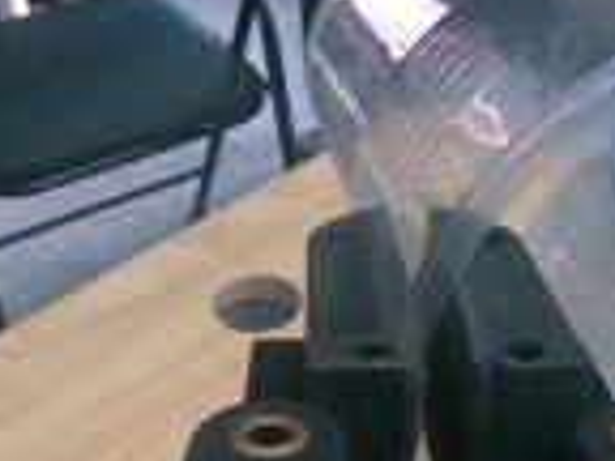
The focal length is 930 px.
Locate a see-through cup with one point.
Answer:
(612,198)

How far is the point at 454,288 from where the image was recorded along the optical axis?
9.5 centimetres

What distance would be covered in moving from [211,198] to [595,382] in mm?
1576

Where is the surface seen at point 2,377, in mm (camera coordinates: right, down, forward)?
(-159, 77, 482)

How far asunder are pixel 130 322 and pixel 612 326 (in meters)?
0.38

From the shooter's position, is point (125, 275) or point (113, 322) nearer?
point (113, 322)

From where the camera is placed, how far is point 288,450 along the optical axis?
0.07 m

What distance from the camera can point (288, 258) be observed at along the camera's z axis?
21.93 inches

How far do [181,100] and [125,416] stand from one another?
2.144 feet

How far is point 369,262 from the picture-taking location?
0.10 metres

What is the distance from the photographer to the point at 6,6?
187.9 centimetres

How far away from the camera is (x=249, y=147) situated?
1797mm

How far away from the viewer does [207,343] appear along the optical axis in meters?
0.50

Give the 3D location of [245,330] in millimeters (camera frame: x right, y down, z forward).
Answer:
(-34, 55, 507)

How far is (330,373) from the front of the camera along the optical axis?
8.2 cm

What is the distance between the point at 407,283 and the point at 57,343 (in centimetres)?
43.5
